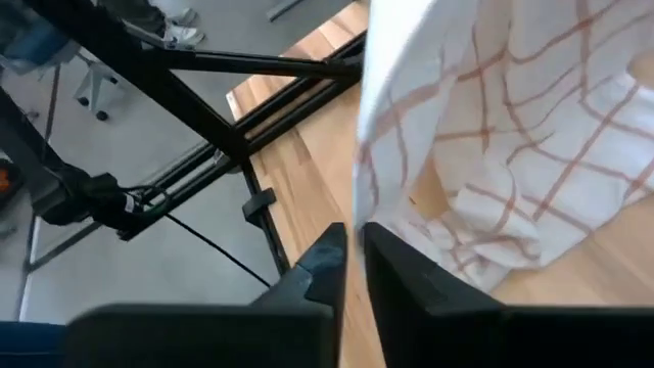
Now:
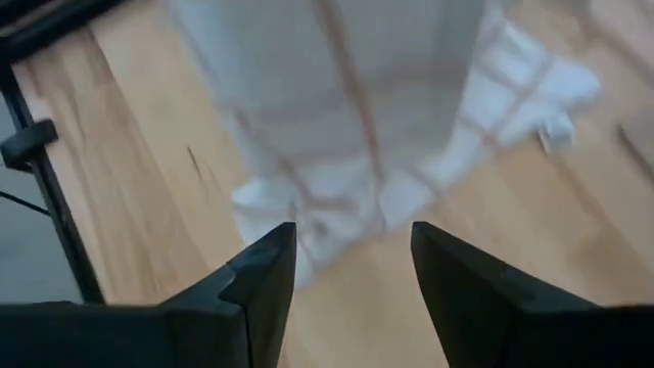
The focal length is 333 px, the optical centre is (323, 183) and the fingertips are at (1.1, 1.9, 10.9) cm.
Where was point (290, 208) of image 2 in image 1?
[453, 244]
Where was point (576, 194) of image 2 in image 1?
out of view
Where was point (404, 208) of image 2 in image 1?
[559, 244]
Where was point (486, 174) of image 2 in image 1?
[637, 214]
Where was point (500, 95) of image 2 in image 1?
[642, 146]
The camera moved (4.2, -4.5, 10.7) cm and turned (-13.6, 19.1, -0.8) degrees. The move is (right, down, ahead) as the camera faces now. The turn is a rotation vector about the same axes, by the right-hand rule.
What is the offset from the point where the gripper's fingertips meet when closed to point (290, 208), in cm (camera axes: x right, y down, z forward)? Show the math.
Match in image 1: (453, 244)
Lens distortion: small
With the camera's turn undone = (453, 244) rotated by (13.6, -19.1, 0.8) degrees = (334, 163)
Disparity in y = 163 - 208 = -45 px
Pixels from centre = 163 - 183 = -20 px
Depth = (focal length * move down - pixels from centre * move ahead) / disparity = (333 * (-4.5) - (-20) * 10.7) / (-45) = (-1498.5 - (-214)) / (-45) = -1284.5 / (-45) = 28.5 cm
Right of the camera = (x - centre x) * depth / focal length = (290 - 323) * 28.5 / 333 = -2.8 cm
Down from the camera = (y - centre y) * depth / focal length = (208 - 183) * 28.5 / 333 = 2.1 cm
Offset = (right, down, depth) - fingertips = (-2.8, 2.1, 28.5) - (1.1, 1.9, 10.9) = (-3.9, 0.2, 17.6) cm
Between the fingers? no
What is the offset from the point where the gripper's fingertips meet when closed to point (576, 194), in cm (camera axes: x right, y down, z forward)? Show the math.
Match in image 1: out of view, so can't triangulate
Depth ≈ 27.8 cm
Right of the camera ≈ 21.4 cm
Down from the camera ≈ 0.9 cm
Offset = (right, down, depth) - fingertips = (21.4, 0.9, 27.8) - (1.1, 1.9, 10.9) = (20.3, -1.0, 16.9) cm
Between the fingers? no
